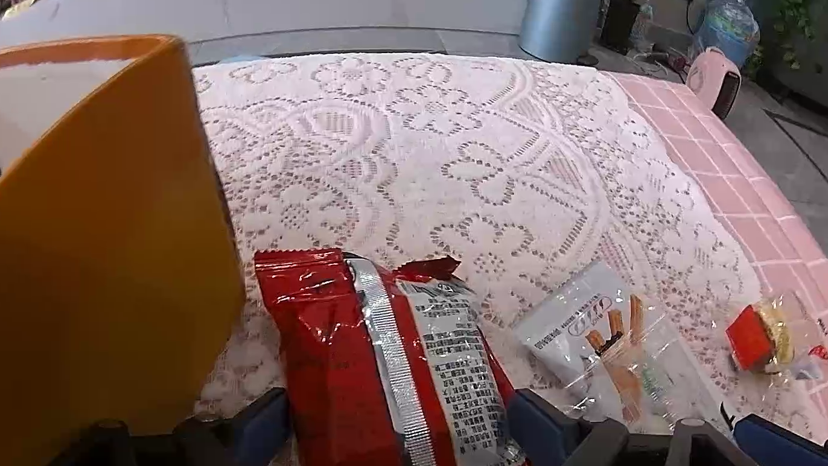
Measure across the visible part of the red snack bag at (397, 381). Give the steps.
True size ~ 7.3 cm
Endpoints: (291, 405), (494, 360)
Size in the image = sqrt((494 - 291)**2 + (405 - 360)**2) = 208 px
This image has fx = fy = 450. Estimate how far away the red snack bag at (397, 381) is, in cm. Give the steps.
Depth = focal length * true size / size in the image = 450 * 7.3 / 208 = 15.8 cm
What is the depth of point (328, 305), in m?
0.164
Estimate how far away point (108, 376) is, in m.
0.102
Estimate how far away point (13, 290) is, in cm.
6.4
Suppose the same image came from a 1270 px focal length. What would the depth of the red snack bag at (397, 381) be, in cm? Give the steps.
Depth = focal length * true size / size in the image = 1270 * 7.3 / 208 = 44.6 cm
